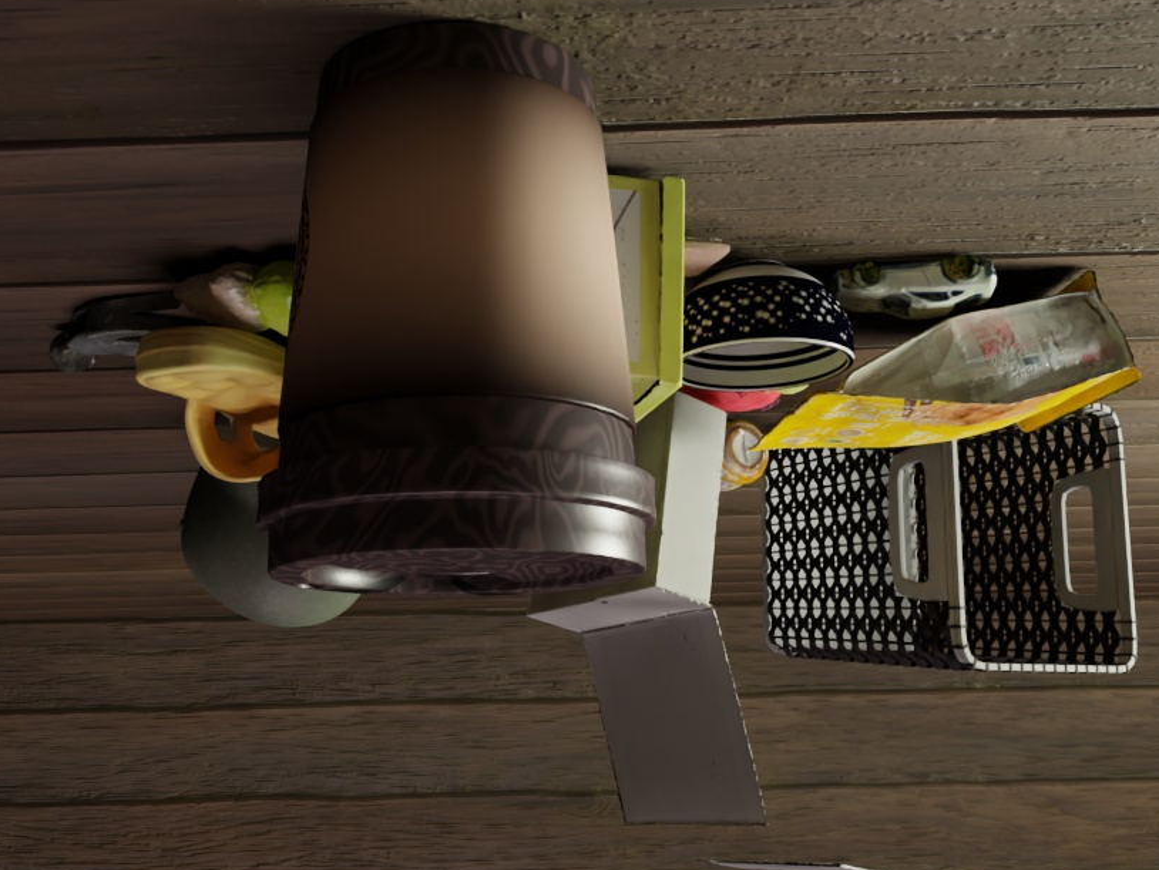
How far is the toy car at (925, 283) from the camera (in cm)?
85.3
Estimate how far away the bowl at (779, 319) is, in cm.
84.5
